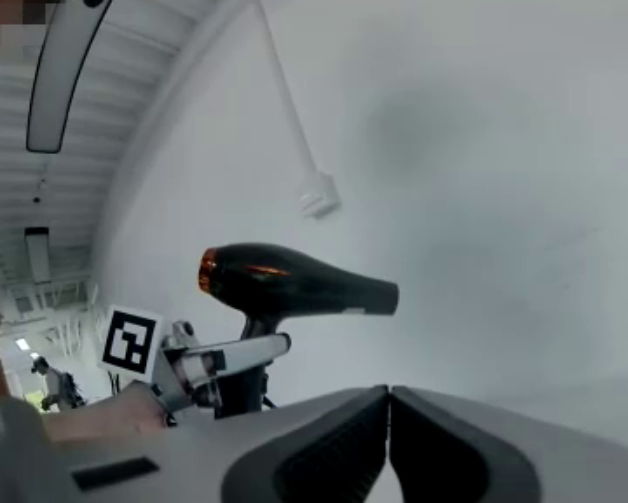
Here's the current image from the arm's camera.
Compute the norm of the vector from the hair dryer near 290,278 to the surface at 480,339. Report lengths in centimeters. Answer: 42.9 centimeters
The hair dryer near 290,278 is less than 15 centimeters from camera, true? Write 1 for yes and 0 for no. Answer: 0
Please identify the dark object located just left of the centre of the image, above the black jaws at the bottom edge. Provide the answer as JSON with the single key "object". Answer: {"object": "hair dryer"}
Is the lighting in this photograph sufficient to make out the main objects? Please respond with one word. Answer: Yes
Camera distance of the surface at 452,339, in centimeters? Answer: 49.6 centimeters
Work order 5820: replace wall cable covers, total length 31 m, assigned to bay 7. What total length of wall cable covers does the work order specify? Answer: The work order specifies a total length of 31 m.
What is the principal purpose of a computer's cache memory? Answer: Cache memory stores frequently used data close to the processor so that it can be accessed more quickly.
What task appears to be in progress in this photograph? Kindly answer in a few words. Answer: Gripping a hair dryer
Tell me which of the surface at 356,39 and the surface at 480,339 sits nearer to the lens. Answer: the surface at 480,339
